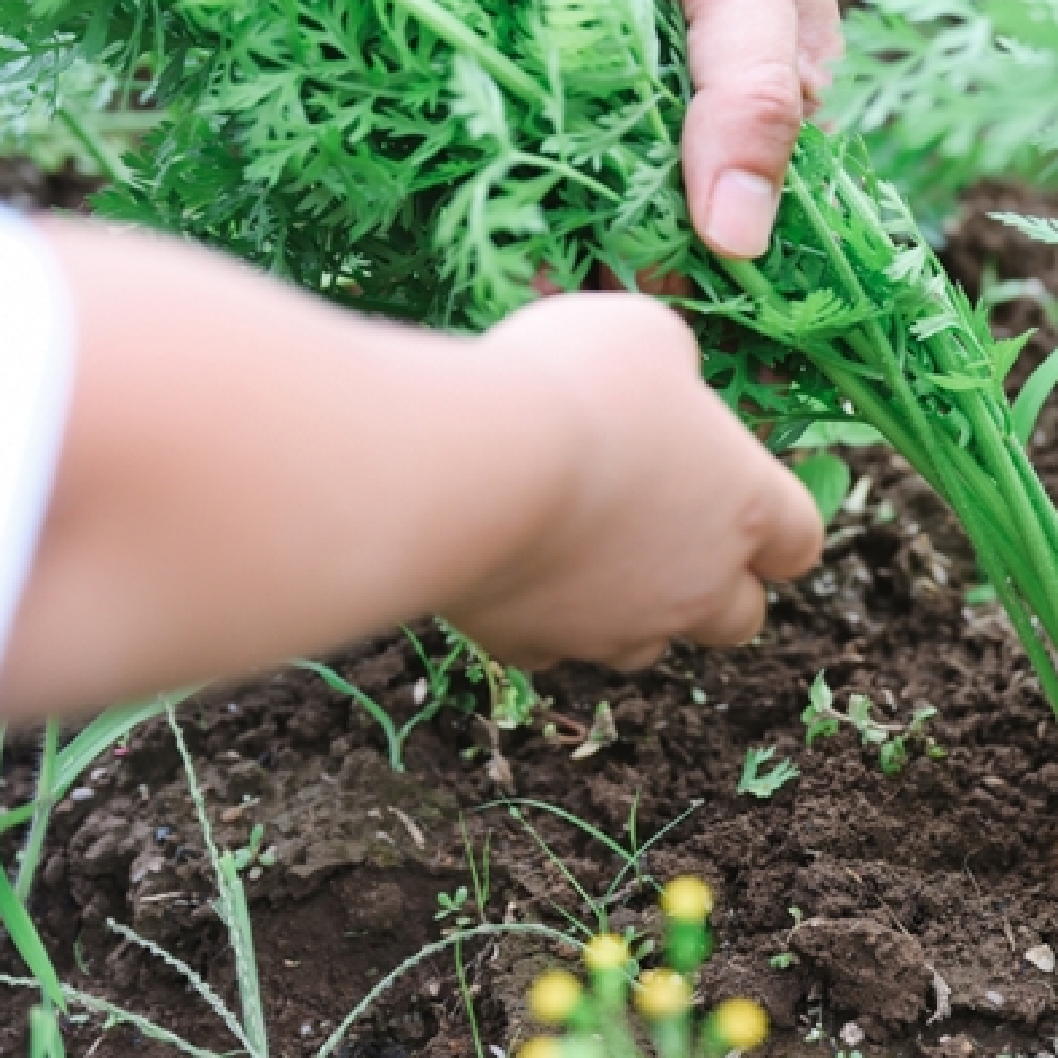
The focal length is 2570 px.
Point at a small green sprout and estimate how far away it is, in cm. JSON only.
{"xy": [868, 726], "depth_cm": 52.9}
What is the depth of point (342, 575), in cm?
36.1
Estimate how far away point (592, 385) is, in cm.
37.9
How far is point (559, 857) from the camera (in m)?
0.516
